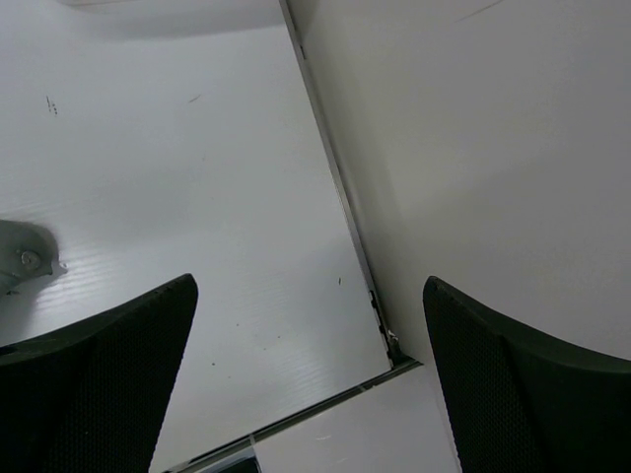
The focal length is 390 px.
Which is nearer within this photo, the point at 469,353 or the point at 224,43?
the point at 469,353

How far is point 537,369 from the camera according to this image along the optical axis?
68 millimetres

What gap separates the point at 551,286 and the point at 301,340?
0.756ft

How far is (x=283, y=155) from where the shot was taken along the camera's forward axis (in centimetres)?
39.1

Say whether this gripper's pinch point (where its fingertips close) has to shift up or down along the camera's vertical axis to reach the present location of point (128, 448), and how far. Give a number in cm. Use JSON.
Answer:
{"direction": "down", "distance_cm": 3.6}

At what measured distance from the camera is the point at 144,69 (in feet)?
1.176

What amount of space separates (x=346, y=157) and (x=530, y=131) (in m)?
0.229

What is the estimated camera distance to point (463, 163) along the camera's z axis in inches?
10.55

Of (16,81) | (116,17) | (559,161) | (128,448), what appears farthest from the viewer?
(116,17)

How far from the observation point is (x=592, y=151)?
18.4cm

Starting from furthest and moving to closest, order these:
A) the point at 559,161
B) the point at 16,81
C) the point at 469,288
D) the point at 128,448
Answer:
the point at 16,81
the point at 469,288
the point at 559,161
the point at 128,448

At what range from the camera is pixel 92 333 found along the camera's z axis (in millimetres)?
87

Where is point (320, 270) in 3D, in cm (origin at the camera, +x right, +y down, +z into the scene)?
(-0.3, 3.7, 39.2)

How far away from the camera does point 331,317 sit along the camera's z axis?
39.1cm

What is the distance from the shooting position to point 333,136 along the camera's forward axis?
42.2cm

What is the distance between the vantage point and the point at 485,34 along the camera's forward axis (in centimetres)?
22.0

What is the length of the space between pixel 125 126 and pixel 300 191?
171mm

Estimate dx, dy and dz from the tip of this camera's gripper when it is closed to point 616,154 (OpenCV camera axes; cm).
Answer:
(14.0, -5.5, 2.6)

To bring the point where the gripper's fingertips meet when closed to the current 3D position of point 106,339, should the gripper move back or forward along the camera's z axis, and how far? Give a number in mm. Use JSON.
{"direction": "back", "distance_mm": 61}

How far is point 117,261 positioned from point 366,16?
0.300 meters

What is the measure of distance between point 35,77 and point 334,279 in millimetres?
324

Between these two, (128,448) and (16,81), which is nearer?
(128,448)

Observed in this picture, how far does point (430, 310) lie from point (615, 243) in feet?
0.388

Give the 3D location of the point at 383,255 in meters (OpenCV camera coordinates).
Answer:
(0.063, 0.024, 0.419)

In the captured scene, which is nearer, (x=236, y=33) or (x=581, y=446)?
(x=581, y=446)

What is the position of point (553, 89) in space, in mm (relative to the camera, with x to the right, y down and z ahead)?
(115, -73, 192)

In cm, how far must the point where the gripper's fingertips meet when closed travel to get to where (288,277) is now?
23.5
